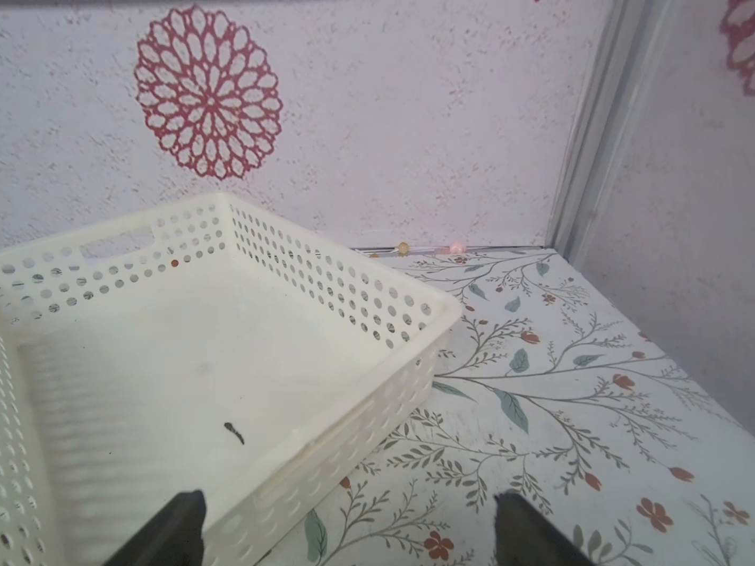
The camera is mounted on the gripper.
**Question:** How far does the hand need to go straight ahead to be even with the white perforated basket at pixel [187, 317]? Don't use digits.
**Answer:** twenty-six centimetres

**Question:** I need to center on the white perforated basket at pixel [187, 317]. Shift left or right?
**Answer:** left

